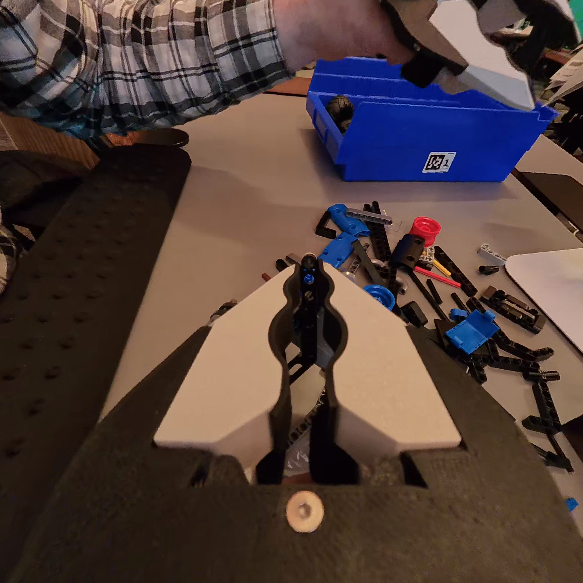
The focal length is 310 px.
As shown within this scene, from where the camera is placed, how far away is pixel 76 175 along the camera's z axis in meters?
0.530

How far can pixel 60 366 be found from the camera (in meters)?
0.205

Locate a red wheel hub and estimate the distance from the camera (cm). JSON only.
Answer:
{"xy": [425, 228], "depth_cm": 34.6}

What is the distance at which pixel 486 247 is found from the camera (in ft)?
1.118

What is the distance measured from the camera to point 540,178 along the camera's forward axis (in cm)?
49.1

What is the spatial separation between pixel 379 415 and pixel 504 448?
0.98 inches

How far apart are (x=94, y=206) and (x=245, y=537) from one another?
0.351m

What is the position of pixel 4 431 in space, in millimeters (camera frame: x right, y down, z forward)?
(-155, 76, 177)

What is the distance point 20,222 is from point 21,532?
45.4 cm

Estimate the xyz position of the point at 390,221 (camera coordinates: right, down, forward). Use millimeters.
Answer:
(115, -80, 353)

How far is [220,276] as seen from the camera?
29.3 centimetres

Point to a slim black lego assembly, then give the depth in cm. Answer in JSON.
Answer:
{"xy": [309, 310], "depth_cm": 14.1}

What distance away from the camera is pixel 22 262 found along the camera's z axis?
263 millimetres

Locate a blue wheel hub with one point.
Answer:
[379,296]

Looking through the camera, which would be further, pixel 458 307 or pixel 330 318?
pixel 458 307

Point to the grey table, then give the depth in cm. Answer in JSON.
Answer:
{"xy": [242, 174], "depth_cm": 42.5}

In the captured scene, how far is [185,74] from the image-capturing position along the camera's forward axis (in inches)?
12.33

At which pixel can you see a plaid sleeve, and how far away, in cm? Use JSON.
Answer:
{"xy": [118, 45], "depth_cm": 31.1}

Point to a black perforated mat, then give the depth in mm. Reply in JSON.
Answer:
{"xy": [37, 306], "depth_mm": 233}

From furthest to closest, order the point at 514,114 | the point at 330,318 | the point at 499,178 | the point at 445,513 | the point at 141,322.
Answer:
the point at 499,178, the point at 514,114, the point at 141,322, the point at 330,318, the point at 445,513

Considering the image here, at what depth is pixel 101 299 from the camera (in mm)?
243

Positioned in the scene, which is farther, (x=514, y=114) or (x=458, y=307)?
(x=514, y=114)

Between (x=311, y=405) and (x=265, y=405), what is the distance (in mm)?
157
